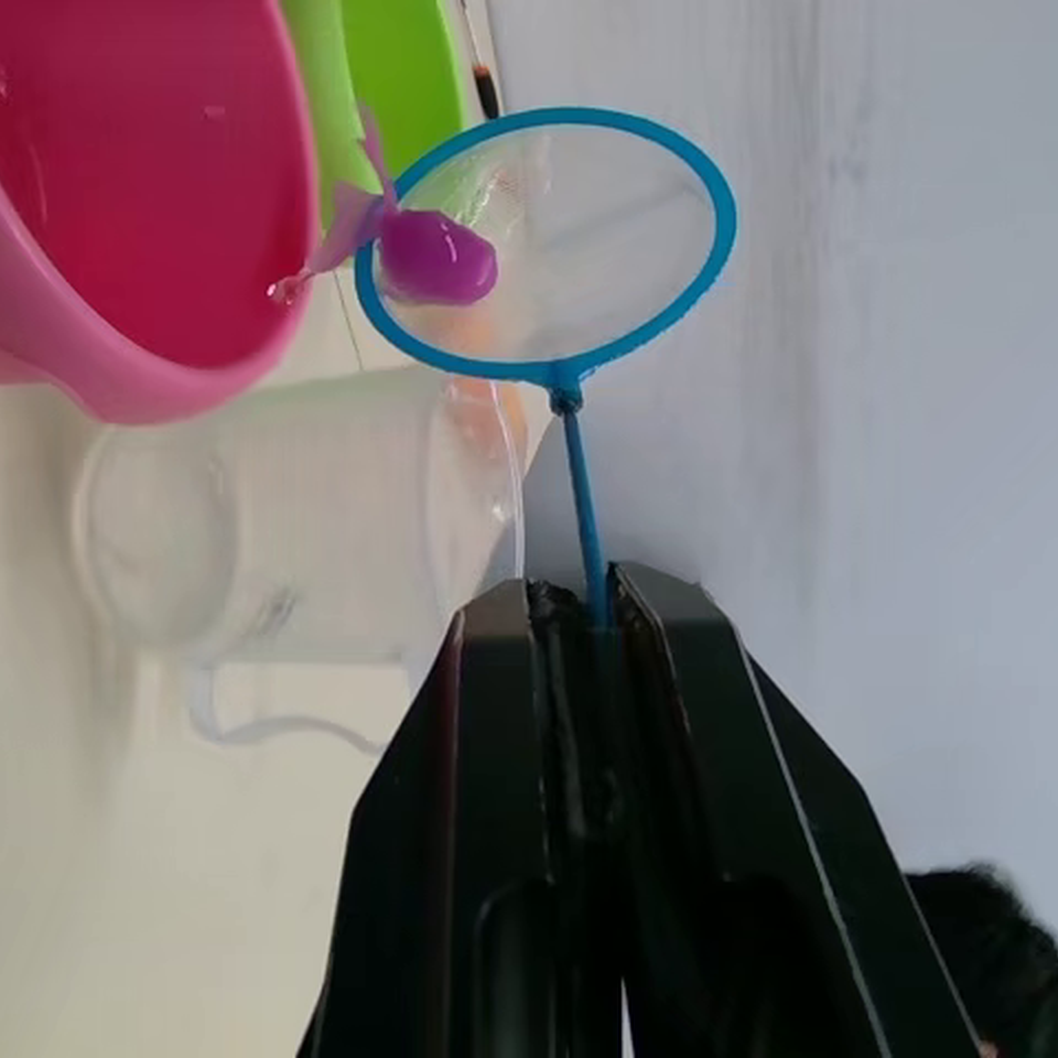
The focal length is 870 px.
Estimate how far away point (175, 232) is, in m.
0.184
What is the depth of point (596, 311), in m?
0.173
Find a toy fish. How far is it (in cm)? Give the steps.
Pixel: (435, 263)
Opposite edges: (336, 210), (492, 287)
Apparent span = √((492 − 336)² + (287 − 210)²) = 174 px
Physical span ≈ 3.6 cm
Distance from the camera = focal length × physical span / apparent span = 870 × 3.6 / 174 = 18.0 cm
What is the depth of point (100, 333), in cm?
12.1
